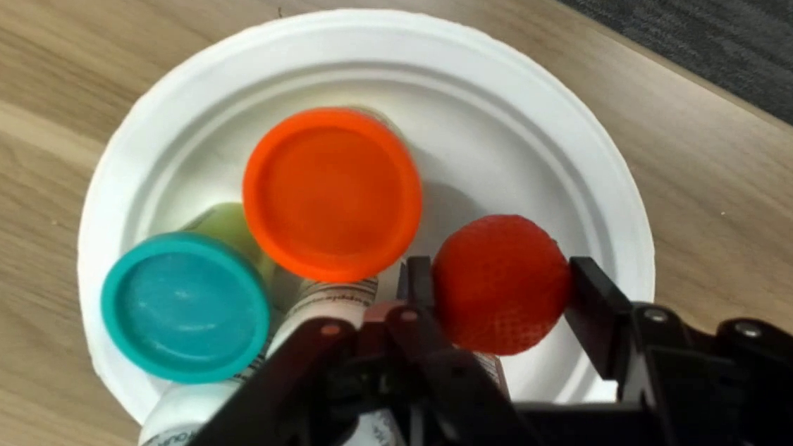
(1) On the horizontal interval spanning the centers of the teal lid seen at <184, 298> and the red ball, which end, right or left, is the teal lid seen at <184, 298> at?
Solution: Left.
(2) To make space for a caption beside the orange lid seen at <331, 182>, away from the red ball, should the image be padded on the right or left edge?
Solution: Left.
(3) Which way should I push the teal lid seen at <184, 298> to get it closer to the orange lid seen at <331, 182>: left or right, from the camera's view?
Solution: Right.
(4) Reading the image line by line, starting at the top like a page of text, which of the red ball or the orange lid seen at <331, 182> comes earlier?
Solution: The orange lid.
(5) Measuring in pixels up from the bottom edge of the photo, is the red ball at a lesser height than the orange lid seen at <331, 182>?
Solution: Yes.
